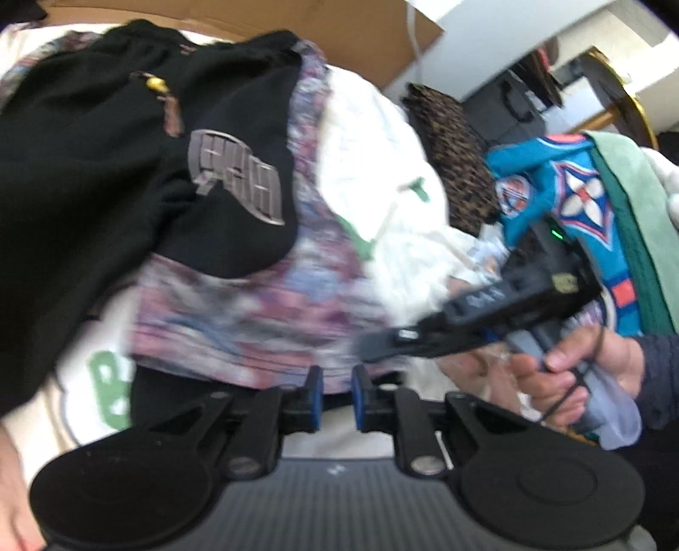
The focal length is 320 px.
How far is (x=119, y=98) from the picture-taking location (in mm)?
165

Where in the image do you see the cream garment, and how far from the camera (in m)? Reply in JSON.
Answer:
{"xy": [382, 170], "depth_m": 0.387}

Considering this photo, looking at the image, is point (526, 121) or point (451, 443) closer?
point (451, 443)

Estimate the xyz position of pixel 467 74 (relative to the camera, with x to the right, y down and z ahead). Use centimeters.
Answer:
(28.7, -50.3, 53.0)

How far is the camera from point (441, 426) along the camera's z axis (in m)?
0.09

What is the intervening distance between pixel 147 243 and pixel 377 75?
1.901ft

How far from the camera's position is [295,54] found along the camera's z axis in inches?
12.72

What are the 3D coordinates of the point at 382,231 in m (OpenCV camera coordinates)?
(0.047, -0.075, 0.345)

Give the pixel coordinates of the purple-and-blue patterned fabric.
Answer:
[263, 305]

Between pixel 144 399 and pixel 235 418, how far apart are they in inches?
3.87

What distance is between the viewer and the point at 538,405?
178 millimetres

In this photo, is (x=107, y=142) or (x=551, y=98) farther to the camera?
(x=551, y=98)

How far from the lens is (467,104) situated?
2.509 ft

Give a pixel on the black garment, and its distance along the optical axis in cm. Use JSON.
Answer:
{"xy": [85, 178], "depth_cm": 12.8}

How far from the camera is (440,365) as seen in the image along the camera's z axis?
31.1cm

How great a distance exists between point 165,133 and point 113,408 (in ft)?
0.64

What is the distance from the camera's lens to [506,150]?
608 mm

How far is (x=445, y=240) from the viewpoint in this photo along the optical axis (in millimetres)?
414

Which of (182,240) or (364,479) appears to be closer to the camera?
(364,479)

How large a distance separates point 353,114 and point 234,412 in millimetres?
459
